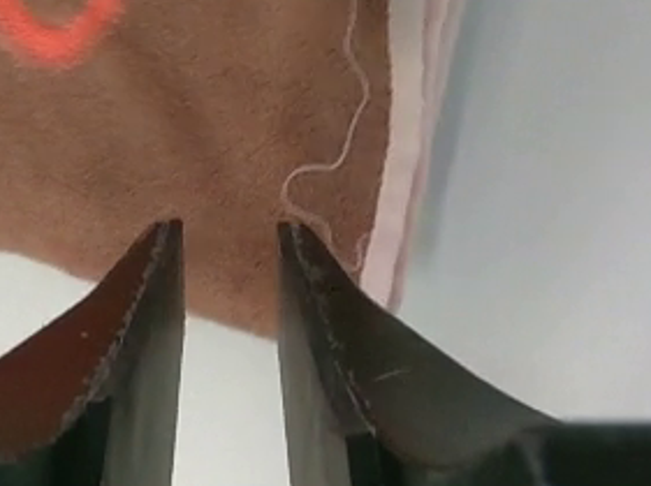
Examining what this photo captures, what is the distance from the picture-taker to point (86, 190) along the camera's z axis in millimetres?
215

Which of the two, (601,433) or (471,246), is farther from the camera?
(471,246)

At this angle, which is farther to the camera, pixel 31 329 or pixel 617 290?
pixel 31 329

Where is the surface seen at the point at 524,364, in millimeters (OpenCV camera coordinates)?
(46, 28, 229)

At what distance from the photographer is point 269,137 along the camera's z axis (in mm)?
204

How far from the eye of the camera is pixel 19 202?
0.718ft

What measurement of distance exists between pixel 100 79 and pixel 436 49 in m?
0.08

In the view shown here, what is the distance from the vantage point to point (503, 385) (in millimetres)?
233

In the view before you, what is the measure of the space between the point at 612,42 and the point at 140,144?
10.5 centimetres

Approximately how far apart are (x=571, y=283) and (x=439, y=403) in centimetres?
14.3

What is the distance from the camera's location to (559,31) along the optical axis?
19.8 centimetres

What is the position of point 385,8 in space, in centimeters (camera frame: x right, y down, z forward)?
(1.1, -4.8, 18.6)

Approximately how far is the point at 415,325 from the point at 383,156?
0.05 meters

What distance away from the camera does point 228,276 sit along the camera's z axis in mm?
217

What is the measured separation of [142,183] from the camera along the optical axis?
0.21 meters

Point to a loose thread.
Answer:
(360, 96)

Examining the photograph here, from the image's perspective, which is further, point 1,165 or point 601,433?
point 1,165

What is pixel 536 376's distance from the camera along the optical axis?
9.05 inches
